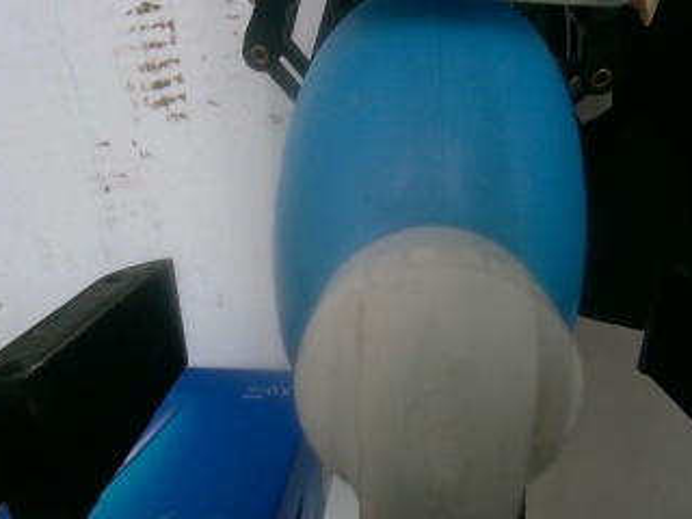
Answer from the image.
(1) Give the pixel coordinates of a white cap.
Solution: [435, 379]
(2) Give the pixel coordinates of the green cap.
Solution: Not in frame.
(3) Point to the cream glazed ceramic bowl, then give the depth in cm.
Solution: Not found.
